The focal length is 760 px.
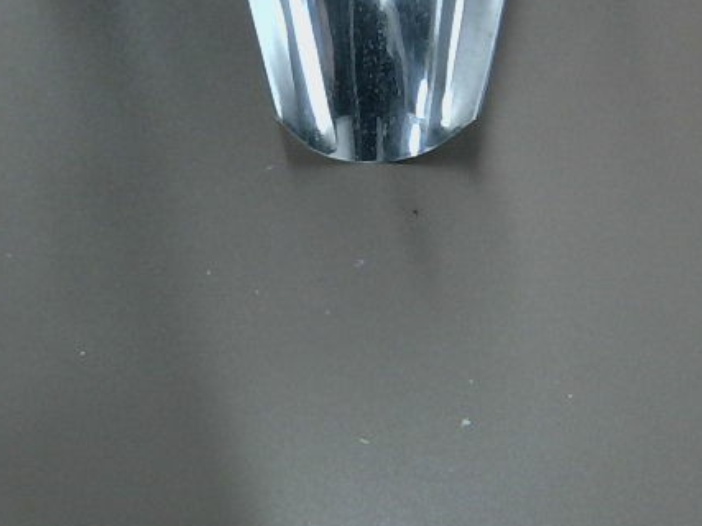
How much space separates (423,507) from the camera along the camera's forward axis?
28.4 cm

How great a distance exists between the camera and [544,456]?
286 millimetres

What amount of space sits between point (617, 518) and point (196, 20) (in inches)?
9.52

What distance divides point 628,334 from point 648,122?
7.9 centimetres

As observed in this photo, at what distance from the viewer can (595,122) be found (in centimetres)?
28.3

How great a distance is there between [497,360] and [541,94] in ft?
0.33

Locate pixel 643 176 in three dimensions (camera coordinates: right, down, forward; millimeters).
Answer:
(108, -32, 284)

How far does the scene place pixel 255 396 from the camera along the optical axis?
280 mm

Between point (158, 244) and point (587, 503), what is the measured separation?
187 mm

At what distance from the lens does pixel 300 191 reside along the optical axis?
0.914 feet

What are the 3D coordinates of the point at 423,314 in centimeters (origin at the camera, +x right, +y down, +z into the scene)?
(2.7, 1.9, 28.2)

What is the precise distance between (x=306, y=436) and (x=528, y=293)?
0.321 ft

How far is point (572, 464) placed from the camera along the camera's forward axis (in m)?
0.29

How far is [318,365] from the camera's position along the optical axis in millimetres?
281

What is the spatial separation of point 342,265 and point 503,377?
0.07m

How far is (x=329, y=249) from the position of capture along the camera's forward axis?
0.918ft

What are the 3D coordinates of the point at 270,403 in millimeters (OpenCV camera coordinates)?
(-30, 52, 280)

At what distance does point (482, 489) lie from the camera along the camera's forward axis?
11.22 inches
